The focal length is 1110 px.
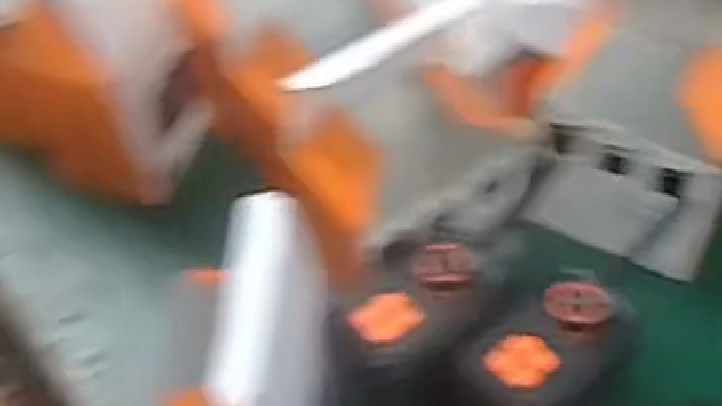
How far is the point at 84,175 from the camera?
652 mm

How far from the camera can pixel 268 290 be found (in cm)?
43.3

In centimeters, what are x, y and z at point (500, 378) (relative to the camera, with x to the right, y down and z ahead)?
(6.2, 7.8, 48.7)

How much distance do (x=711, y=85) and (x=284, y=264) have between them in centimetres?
23.1

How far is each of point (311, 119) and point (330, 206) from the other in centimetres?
4.3

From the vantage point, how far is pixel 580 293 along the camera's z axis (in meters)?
0.503

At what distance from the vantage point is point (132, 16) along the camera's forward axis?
1.880 feet

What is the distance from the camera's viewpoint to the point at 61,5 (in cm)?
53.8

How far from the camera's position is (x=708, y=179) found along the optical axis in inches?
21.04

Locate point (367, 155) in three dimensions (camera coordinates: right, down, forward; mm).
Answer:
(4, -23, 540)

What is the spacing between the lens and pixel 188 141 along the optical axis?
67.8cm

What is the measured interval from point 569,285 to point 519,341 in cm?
3.5

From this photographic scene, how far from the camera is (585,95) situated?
569mm

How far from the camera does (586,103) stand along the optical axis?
1.865ft

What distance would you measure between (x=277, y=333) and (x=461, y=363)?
102mm

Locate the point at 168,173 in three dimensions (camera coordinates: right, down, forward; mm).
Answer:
(-109, -16, 648)
